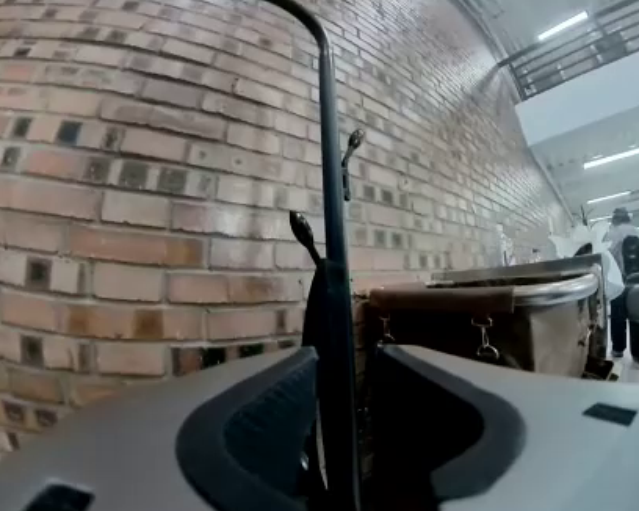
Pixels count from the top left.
Prompt: How far back from the lens is the point at [448, 243]?
Response: 80.0 cm

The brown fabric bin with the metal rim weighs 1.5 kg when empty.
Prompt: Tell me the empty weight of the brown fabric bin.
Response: 1.5 kg

Prompt: What's nearer the camera in this picture, the point at [563, 154] or the point at [149, 110]?
Response: the point at [149, 110]

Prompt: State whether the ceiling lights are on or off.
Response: The ceiling lights are on.

Prompt: Estimate the camera's range to the point at [260, 140].
Response: 47.1 cm

Prompt: From the camera's point of view, which is nearer: the point at [459, 301] or the spot at [320, 334]?
Response: the spot at [320, 334]

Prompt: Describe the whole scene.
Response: A gripper faces a dark, curved metal pole in front of a patterned brick wall. To the right is a brown fabric cart or bin with a metal rim, and a person stands in the background. The space is indoors, with bright strip lights and a railed upper level.

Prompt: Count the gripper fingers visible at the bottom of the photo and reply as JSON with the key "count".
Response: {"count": 2}

